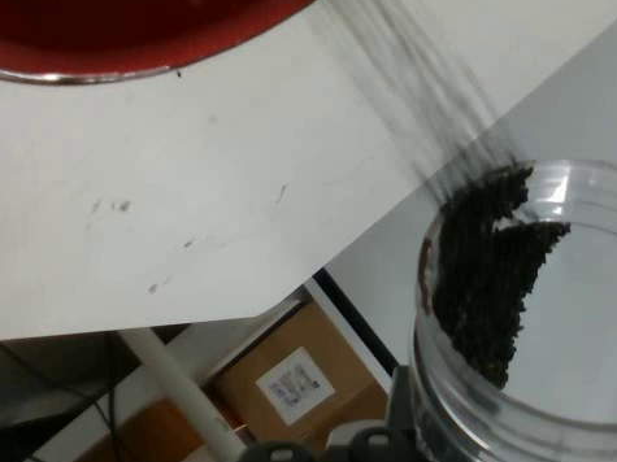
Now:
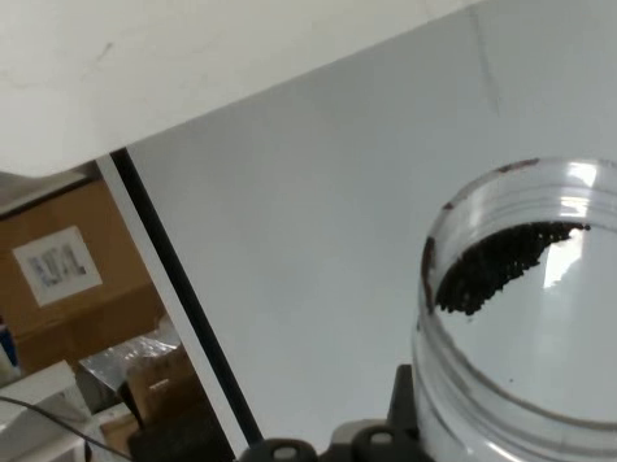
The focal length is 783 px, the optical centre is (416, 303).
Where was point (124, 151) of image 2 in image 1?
[323, 271]
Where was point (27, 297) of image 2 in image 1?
[276, 420]
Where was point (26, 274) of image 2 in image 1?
[271, 399]
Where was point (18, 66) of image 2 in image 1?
[215, 229]
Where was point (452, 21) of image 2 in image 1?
[590, 55]
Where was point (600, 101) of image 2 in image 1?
out of view
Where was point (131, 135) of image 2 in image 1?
[323, 256]
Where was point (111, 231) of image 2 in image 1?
[331, 343]
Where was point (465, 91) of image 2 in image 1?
out of view
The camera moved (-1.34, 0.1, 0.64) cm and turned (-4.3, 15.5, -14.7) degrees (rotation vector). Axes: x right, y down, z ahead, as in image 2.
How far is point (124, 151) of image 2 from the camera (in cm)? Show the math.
In image 1: (323, 271)
Lens distortion: small
With the camera's turn undone = (323, 271) rotated by (4.3, -15.5, 14.7) degrees = (117, 155)
Disparity in x = 117 - 124 = -7 px, too small to triangulate
Estimated depth: about 82.0 cm
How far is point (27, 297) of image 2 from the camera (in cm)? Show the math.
In image 1: (276, 420)
Lens distortion: small
With the camera's turn undone = (276, 420) rotated by (4.3, -15.5, 14.7) degrees = (24, 298)
Disparity in x = 24 - 27 = -3 px, too small to triangulate
Estimated depth: about 115.5 cm
